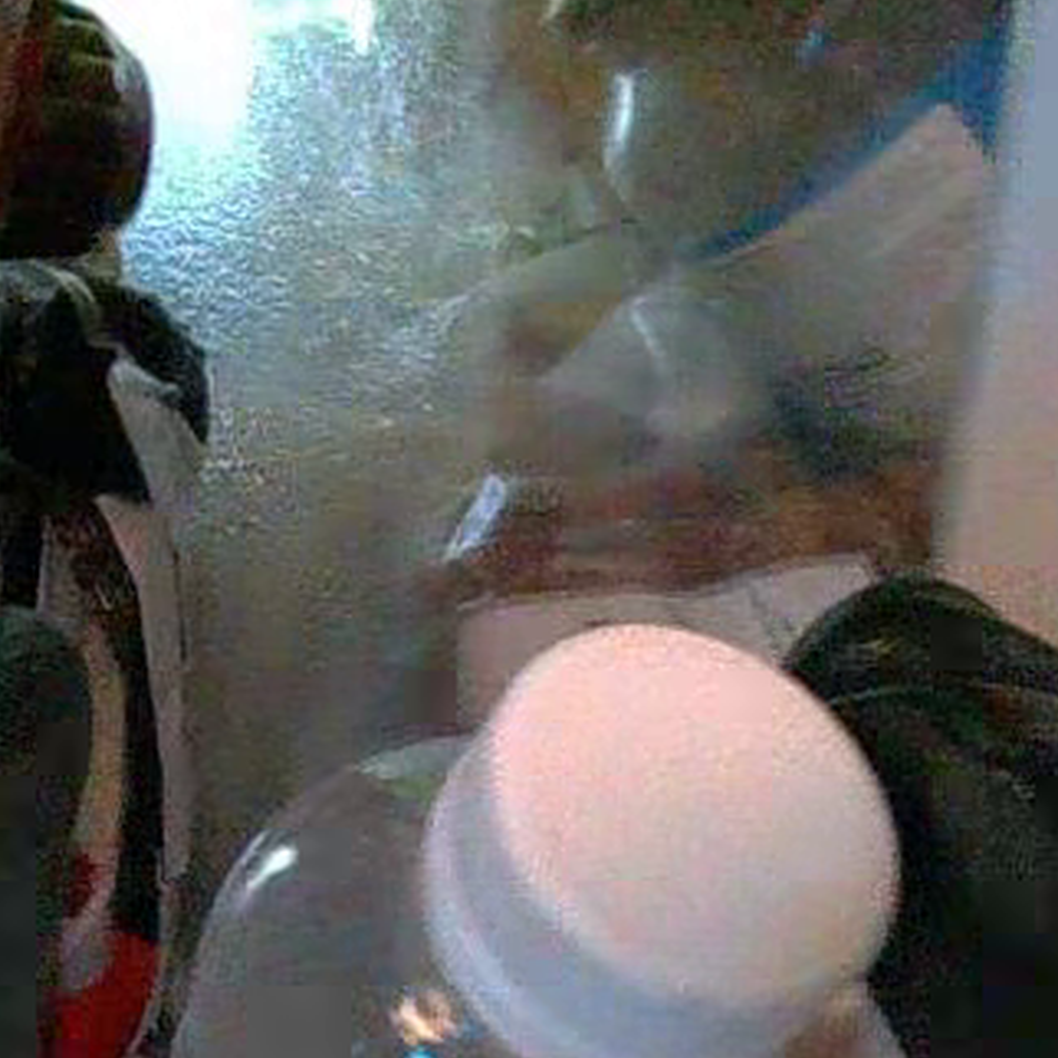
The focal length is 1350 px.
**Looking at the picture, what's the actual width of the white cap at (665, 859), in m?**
0.029

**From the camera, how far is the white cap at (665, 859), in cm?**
7.7

